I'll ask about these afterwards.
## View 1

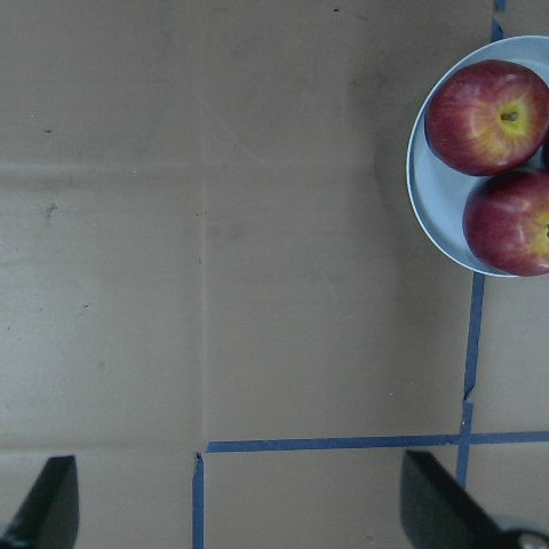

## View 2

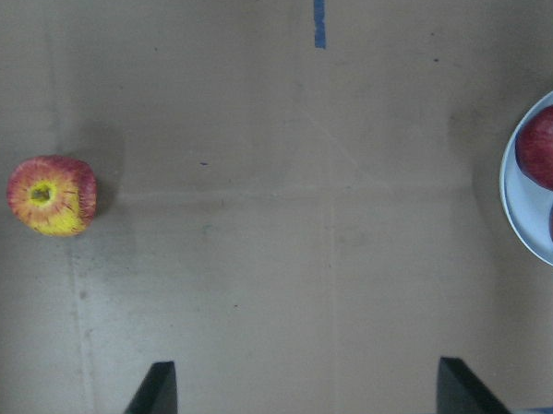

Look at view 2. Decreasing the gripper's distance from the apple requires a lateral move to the left.
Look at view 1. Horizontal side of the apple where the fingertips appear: left
